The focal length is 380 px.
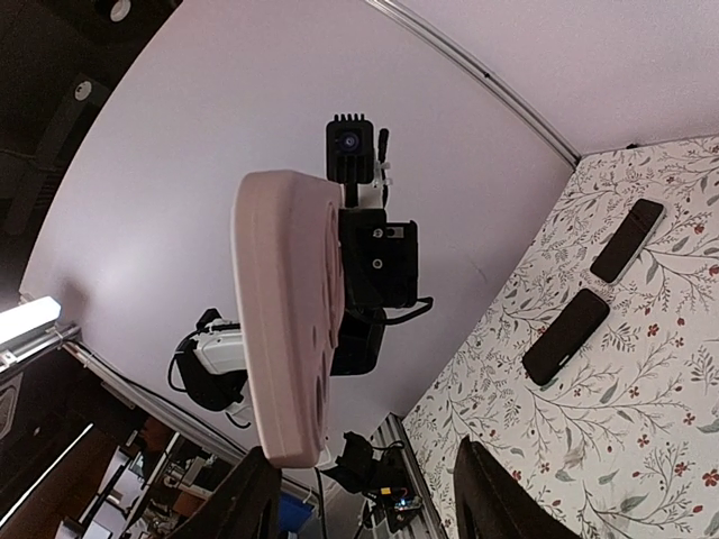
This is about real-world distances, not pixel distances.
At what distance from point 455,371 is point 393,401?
0.189 meters

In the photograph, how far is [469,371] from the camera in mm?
672

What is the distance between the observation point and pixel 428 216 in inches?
30.60

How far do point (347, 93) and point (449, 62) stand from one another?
24.0 cm

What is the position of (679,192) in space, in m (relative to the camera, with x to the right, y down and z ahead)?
(0.458, -0.108, 0.413)

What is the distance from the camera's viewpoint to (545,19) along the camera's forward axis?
0.479 meters

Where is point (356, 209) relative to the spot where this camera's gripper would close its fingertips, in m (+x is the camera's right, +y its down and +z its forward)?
(-0.004, -0.090, 0.151)

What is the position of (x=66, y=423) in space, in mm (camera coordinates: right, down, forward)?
(-3462, 1835, 3319)

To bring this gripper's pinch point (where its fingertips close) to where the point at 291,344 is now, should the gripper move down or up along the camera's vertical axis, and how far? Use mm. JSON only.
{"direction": "up", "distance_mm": 35}

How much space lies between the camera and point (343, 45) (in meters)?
0.708

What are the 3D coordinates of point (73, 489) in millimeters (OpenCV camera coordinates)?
(-3437, 2642, 3138)

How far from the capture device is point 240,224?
3.20 inches

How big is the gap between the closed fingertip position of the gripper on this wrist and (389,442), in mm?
727

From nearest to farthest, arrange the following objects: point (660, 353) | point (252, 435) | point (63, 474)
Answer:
point (660, 353) → point (252, 435) → point (63, 474)

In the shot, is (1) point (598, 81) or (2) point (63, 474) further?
(2) point (63, 474)

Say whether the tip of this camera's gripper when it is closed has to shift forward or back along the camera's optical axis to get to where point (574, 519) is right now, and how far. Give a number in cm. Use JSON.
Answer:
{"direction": "forward", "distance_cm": 20.7}

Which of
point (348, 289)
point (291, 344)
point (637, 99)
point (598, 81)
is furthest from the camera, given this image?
point (598, 81)

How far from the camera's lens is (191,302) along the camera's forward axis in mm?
742

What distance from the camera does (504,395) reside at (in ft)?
1.772

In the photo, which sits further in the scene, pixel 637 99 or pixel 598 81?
pixel 598 81

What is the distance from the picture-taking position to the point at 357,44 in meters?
0.711

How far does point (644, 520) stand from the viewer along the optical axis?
23.1 cm

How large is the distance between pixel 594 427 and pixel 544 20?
598 millimetres

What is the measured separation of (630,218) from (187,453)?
110.9cm

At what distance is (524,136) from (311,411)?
856mm

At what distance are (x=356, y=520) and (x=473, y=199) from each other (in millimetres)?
701

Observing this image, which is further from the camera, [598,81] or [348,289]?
[598,81]
